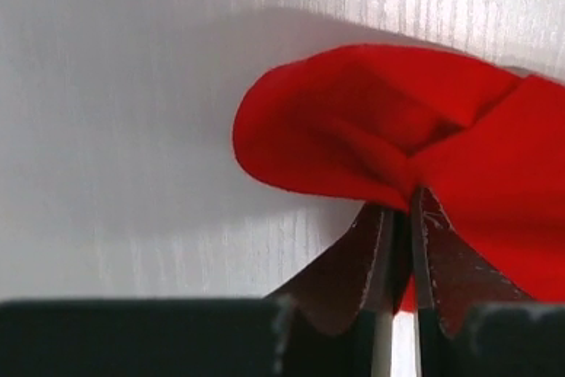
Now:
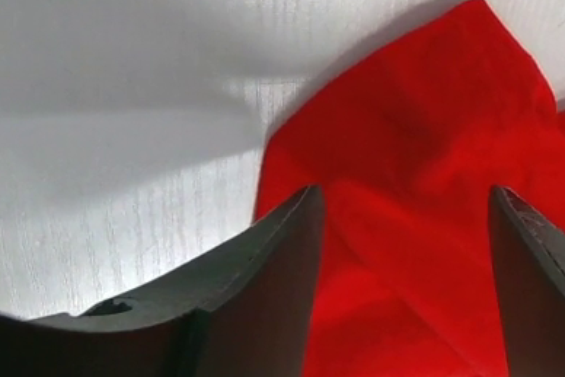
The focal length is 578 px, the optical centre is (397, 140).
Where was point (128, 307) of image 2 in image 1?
on the gripper
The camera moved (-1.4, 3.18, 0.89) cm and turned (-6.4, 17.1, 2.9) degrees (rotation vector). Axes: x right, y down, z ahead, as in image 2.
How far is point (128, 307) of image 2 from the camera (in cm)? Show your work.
In image 1: it moves with the camera, so can't triangulate
Depth by eye ~ 7.4 cm
